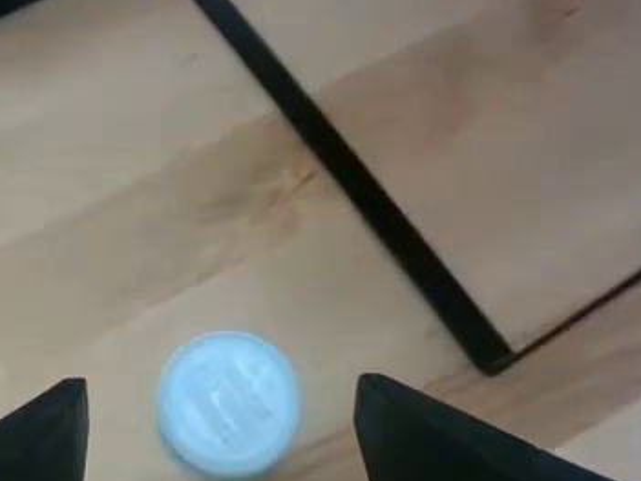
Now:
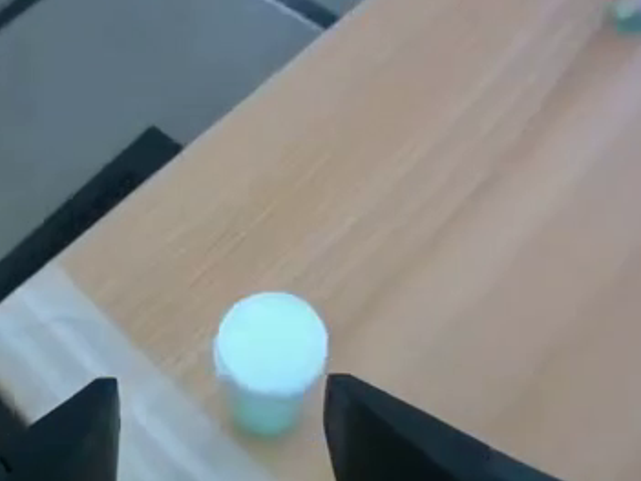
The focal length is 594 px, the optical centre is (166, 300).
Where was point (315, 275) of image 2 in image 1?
out of view
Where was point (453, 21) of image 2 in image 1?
out of view
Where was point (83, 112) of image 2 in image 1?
out of view
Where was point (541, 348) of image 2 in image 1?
out of view
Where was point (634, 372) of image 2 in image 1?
out of view
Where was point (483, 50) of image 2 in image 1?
out of view
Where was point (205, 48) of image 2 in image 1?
out of view
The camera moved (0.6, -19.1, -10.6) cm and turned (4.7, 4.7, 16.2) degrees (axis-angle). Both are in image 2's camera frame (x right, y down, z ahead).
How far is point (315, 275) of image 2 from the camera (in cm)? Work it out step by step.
In image 1: out of view, so can't triangulate
Depth by eye ≈ 21.2 cm
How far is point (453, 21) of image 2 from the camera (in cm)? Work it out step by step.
In image 1: out of view, so can't triangulate
Depth by eye ≈ 25.4 cm
